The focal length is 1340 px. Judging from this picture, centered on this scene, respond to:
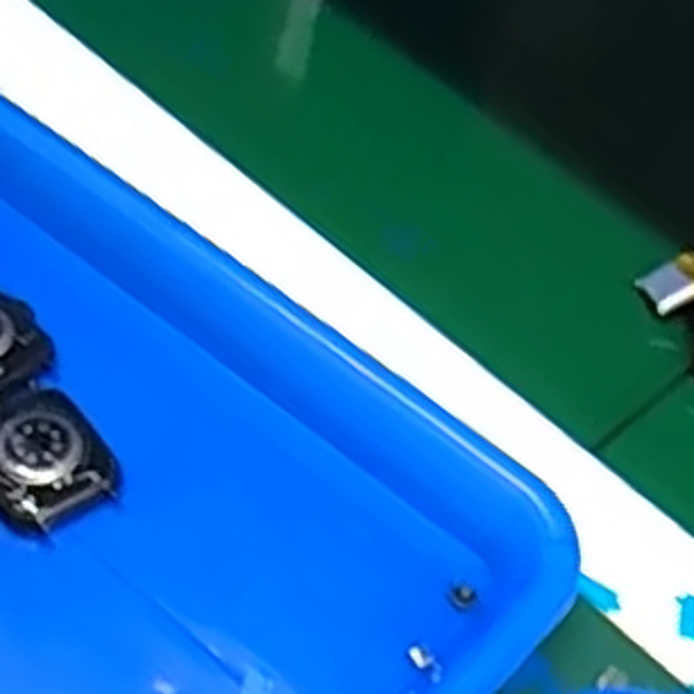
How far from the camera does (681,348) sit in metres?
0.458

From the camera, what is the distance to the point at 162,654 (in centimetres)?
35.7

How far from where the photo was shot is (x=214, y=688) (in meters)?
0.352

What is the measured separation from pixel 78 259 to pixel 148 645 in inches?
5.98

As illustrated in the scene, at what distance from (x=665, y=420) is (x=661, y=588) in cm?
8.5

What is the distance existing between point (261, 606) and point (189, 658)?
0.086 ft

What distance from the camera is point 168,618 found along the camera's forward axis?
363 millimetres

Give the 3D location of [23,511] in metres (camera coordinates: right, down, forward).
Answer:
(-0.091, 0.046, 0.369)

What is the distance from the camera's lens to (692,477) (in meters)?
0.457

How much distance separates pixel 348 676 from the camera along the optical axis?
1.168ft

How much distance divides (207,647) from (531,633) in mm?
88

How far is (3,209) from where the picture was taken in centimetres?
45.5

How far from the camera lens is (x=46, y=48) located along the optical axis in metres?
0.552

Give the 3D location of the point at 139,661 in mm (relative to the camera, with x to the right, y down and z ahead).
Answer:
(-56, 85, 355)

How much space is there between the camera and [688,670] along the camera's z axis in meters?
0.372

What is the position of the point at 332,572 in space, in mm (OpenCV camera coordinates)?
(-4, 65, 383)

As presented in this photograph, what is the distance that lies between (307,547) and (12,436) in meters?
0.091
